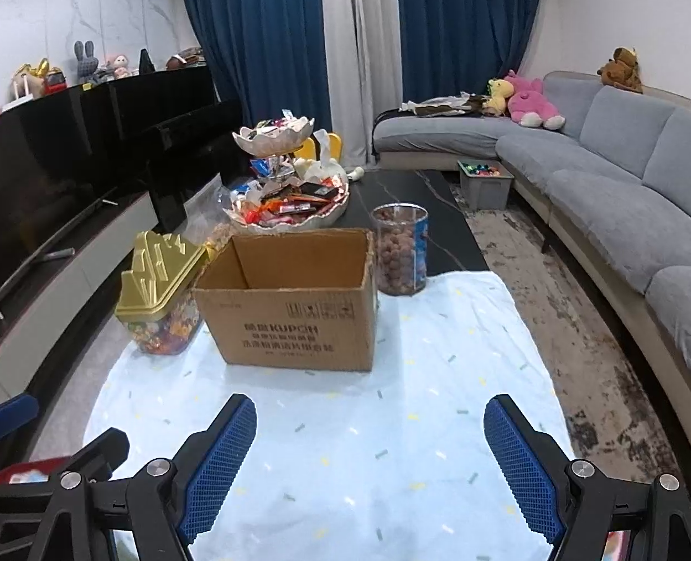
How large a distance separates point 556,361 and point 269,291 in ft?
3.032

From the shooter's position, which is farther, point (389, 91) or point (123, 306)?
point (389, 91)

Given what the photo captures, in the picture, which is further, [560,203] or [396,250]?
[560,203]

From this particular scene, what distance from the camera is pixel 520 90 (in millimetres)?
2064

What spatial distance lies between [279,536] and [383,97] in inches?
112.50

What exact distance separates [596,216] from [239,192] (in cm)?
112.4

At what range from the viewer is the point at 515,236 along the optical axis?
1530 millimetres

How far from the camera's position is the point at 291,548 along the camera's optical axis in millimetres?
278

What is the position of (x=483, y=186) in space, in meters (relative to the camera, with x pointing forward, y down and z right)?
(1.710, -0.524, 0.745)

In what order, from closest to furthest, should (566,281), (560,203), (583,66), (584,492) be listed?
(584,492) → (560,203) → (566,281) → (583,66)

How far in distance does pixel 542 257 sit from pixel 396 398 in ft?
4.152

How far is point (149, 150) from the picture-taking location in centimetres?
158.7

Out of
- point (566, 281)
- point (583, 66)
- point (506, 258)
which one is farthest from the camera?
point (583, 66)

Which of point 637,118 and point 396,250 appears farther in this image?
point 637,118

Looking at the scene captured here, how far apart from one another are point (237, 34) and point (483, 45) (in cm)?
199.7

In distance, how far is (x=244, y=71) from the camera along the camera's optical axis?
93.62 inches

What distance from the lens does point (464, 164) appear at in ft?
6.074

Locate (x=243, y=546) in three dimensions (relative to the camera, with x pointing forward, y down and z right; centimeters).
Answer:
(27.9, 28.8, -12.0)

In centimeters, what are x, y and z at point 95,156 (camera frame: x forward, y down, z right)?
(146.9, -72.6, -143.5)

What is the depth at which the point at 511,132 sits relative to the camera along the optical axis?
1.758 m

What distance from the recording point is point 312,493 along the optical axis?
1.092 feet

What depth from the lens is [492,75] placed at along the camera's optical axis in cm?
225.4

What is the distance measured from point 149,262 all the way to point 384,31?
8.631 feet
